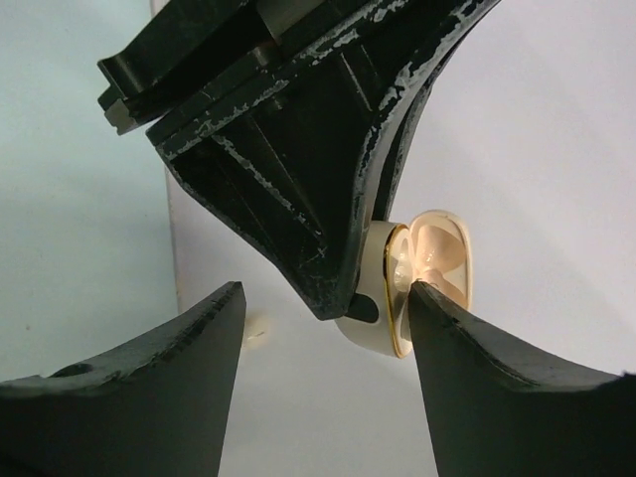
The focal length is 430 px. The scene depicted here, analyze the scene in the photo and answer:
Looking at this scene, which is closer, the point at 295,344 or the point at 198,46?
the point at 198,46

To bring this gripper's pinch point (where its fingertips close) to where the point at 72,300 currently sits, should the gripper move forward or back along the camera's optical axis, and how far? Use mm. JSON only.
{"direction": "forward", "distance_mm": 331}

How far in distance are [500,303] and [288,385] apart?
1.068 feet

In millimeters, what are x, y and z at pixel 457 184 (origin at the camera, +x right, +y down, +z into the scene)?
(193, -75, 587)

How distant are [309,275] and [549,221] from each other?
0.511 metres

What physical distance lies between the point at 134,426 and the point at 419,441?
0.602 meters

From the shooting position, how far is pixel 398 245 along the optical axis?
0.475ft

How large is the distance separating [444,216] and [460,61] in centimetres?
52.4

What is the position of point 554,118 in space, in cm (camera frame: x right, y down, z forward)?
(31.2, -15.8, 55.5)

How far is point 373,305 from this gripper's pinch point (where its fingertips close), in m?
0.017

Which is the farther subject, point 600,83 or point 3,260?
point 600,83

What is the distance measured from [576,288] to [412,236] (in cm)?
49.2

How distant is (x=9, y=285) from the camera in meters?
0.415

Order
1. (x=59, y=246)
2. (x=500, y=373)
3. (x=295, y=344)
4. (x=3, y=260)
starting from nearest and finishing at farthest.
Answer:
1. (x=500, y=373)
2. (x=3, y=260)
3. (x=59, y=246)
4. (x=295, y=344)

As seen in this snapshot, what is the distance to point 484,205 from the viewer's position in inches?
22.67

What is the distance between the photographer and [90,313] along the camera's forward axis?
1.652 feet

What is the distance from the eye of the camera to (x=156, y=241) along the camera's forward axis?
2.097ft

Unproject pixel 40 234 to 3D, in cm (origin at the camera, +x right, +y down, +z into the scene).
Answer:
(-29.5, -0.5, 45.7)

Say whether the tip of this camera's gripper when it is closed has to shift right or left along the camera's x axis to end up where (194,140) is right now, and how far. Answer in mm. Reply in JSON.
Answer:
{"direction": "left", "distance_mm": 37}

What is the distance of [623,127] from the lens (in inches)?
20.88

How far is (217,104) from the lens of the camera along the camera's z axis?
10.9cm

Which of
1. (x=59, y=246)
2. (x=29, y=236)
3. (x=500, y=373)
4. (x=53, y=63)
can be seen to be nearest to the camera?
(x=500, y=373)

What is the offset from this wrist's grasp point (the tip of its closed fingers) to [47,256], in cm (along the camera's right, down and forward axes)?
(-29.3, 0.2, 31.1)

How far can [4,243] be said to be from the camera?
417 mm

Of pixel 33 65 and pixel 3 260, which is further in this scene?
pixel 33 65

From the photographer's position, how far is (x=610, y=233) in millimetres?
530

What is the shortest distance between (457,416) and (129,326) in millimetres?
548
